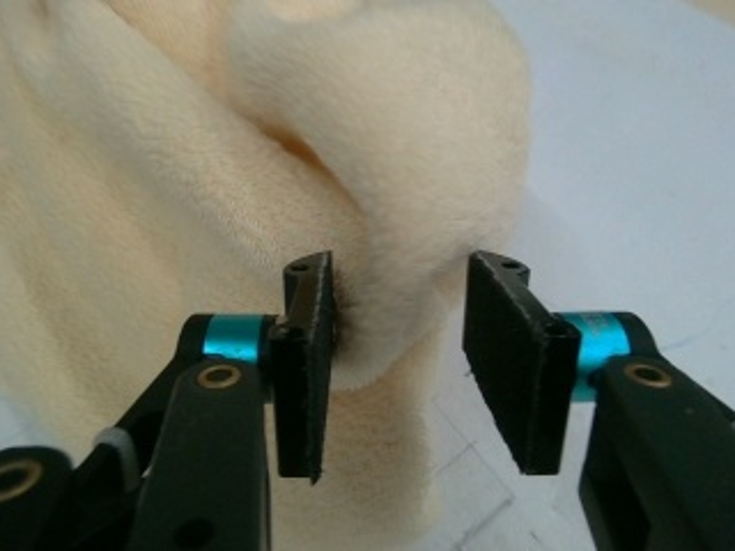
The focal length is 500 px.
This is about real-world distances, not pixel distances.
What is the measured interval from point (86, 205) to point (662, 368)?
0.573 ft

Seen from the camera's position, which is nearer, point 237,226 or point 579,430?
point 237,226

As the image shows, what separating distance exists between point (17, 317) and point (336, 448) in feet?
0.433

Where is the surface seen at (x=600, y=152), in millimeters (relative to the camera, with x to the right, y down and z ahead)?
(106, -56, 231)

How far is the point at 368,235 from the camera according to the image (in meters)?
0.119

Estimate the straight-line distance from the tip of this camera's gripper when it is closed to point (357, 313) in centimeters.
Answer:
1.1

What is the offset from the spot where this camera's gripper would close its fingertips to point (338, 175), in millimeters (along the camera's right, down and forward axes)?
(-12, -31, 13)

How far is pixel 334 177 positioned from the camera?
133 mm

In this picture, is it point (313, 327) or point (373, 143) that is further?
point (373, 143)

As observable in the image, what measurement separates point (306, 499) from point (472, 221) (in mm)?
97

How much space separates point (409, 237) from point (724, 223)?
17.0 cm

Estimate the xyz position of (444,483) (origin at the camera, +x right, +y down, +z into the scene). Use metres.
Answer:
(0.025, 0.067, 0.162)

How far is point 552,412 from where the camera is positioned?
0.241 ft

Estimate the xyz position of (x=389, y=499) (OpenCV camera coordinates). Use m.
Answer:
(0.007, 0.069, 0.154)

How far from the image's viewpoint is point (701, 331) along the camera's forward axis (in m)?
0.188

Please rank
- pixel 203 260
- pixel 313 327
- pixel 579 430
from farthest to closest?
pixel 579 430
pixel 203 260
pixel 313 327

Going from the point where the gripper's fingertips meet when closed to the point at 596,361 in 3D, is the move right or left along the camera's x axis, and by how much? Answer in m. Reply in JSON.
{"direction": "right", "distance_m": 0.029}

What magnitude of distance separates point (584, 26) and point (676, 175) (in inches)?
4.20

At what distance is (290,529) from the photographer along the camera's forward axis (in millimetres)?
148

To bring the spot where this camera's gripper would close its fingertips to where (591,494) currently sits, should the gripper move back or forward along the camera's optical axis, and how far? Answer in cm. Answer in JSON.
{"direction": "back", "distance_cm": 4.1}

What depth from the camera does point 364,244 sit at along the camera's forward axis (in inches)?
4.80

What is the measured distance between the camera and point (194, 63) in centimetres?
15.8

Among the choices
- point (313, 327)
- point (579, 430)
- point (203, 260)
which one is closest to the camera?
point (313, 327)

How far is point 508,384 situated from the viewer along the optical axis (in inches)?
3.29

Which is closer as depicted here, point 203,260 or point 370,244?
point 370,244

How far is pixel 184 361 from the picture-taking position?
0.246ft

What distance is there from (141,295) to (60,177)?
0.180ft
